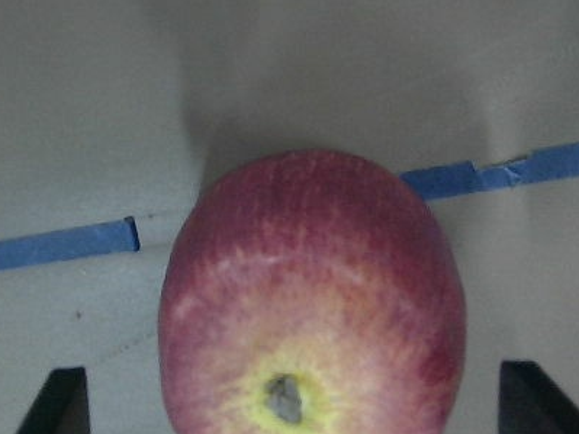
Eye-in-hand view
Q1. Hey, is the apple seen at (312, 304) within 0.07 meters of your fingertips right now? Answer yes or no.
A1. yes

